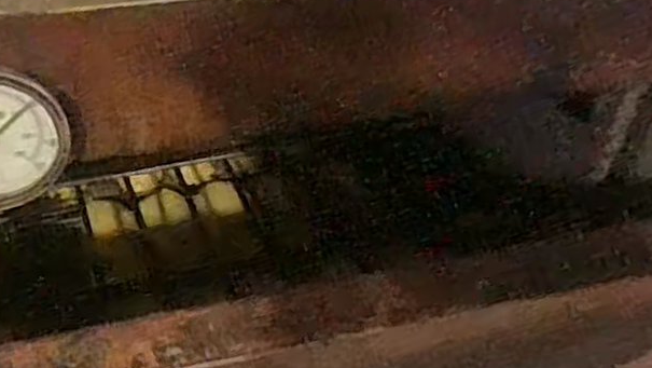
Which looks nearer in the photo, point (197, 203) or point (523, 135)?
point (523, 135)

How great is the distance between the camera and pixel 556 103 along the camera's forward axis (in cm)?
77.4

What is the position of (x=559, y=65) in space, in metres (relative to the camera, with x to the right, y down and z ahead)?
(0.216, -0.111, 0.755)

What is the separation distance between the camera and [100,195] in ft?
2.855

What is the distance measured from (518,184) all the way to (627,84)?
0.158m

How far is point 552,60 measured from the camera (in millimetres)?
761

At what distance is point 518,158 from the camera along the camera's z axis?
2.706 ft

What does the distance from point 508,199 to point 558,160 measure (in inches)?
2.90

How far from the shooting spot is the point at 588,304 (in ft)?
2.799

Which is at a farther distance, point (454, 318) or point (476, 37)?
point (454, 318)

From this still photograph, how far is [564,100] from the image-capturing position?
2.522ft

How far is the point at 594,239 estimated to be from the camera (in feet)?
2.638

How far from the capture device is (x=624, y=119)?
0.736 meters

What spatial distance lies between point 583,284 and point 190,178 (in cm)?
49.2

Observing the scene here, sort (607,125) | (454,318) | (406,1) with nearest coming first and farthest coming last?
(607,125) < (406,1) < (454,318)

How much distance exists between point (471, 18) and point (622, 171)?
208 millimetres

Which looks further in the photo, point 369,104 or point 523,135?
point 369,104

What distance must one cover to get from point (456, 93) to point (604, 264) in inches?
9.08

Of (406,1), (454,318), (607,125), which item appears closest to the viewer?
(607,125)

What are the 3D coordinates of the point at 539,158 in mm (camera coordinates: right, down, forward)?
(213, -25, 810)

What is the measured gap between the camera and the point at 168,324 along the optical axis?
38.9 centimetres

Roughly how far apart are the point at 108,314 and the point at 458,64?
0.489 meters

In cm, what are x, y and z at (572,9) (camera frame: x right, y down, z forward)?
(21.7, -15.6, 72.2)
